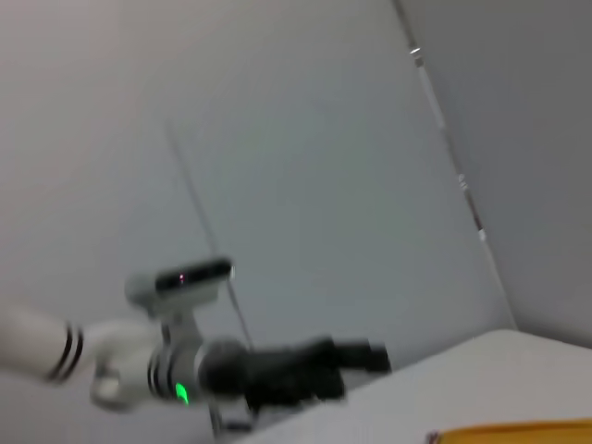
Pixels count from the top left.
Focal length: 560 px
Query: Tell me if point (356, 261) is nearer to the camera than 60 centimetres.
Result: No
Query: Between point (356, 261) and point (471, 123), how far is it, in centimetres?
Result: 26.5 centimetres
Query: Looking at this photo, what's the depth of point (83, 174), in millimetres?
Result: 803 millimetres
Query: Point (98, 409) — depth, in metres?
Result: 0.777 metres
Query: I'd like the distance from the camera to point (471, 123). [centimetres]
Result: 80.4 centimetres
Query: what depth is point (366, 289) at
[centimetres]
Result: 87.6 centimetres
